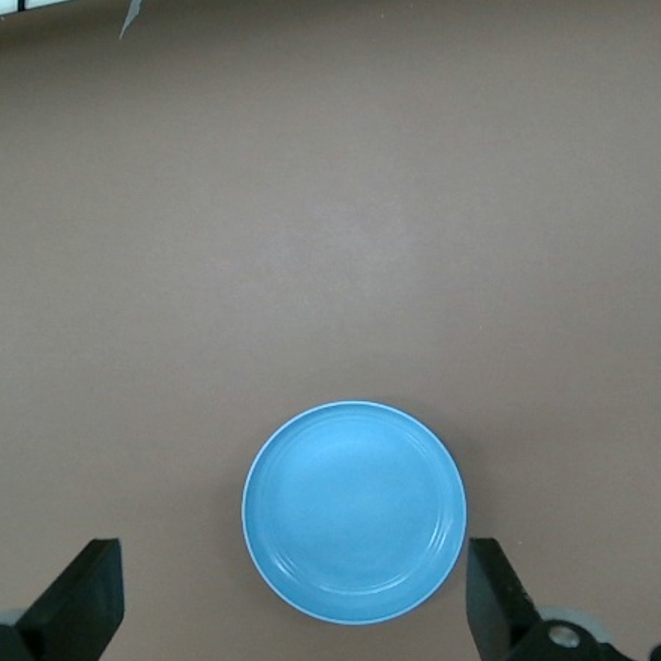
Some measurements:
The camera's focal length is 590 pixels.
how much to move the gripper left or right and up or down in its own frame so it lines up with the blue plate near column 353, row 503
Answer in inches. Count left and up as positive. (-1.1, -5.0)
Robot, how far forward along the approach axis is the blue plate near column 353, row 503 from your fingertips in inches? 14.1
